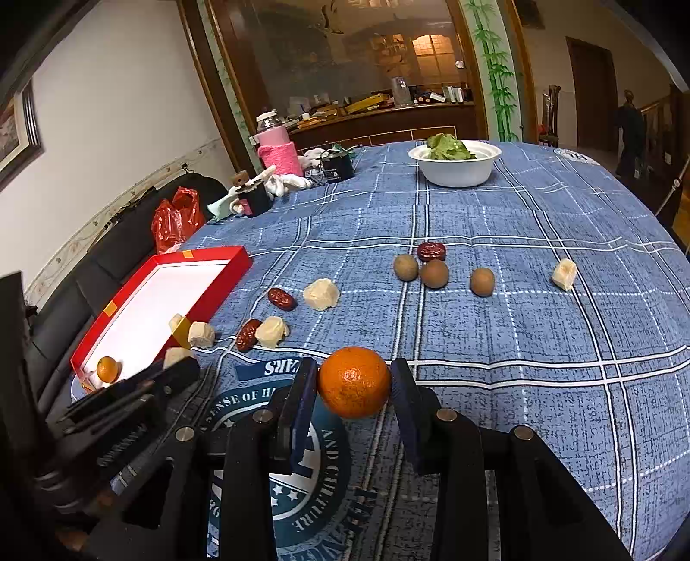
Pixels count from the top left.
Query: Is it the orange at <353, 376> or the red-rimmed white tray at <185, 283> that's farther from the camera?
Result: the red-rimmed white tray
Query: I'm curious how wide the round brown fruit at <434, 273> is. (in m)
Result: 0.024 m
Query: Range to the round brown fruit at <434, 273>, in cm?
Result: 20.5 cm
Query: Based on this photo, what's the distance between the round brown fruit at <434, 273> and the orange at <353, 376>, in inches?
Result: 5.1 in
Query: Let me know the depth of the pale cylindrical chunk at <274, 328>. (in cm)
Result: 20.7 cm
